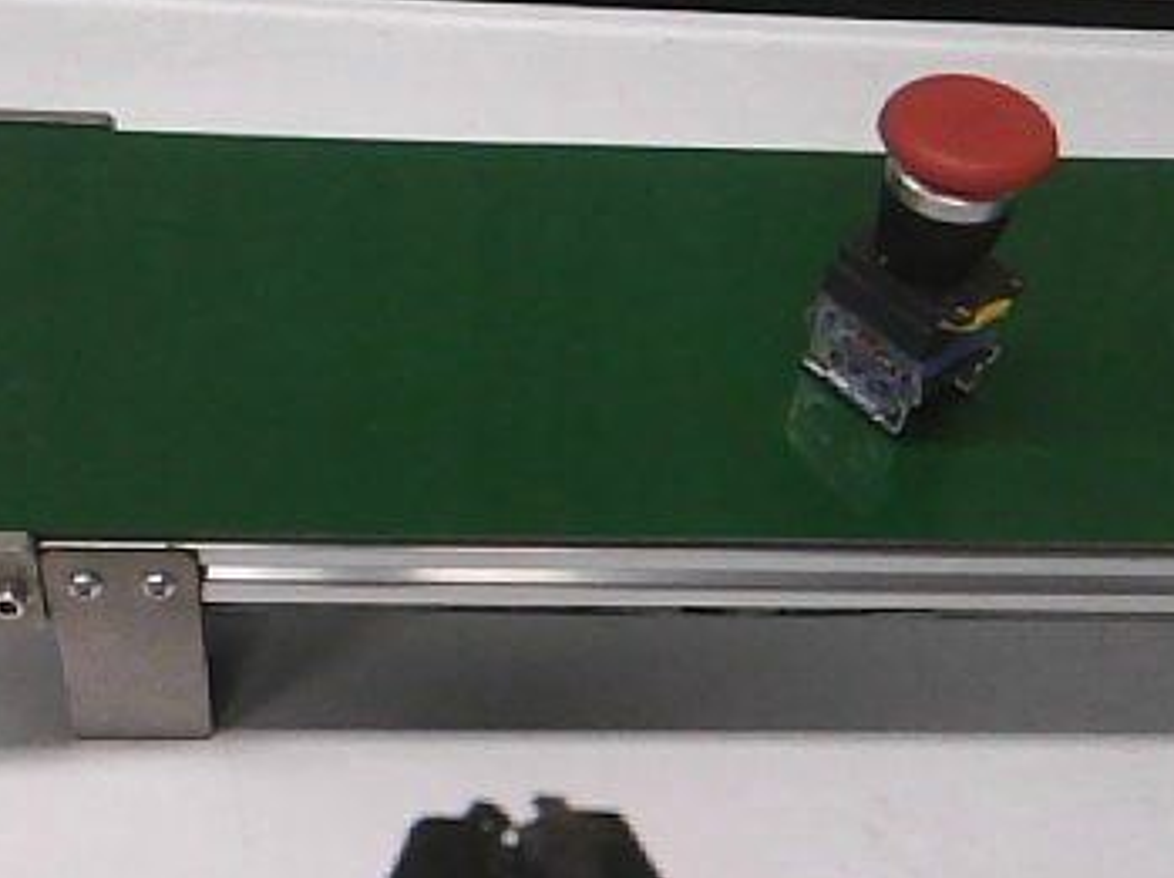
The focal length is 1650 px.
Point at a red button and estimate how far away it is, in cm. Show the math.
Position in the image: (970, 139)
Edges: (893, 98), (1044, 173)
Apparent size = √((1044 − 893)² + (173 − 98)²) = 169 px
Real size ≈ 3.6 cm
Distance = focal length × real size / apparent size = 1650 × 3.6 / 169 = 35.1 cm
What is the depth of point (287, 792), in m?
0.40
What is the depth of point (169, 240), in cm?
42.2
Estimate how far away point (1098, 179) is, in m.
0.47
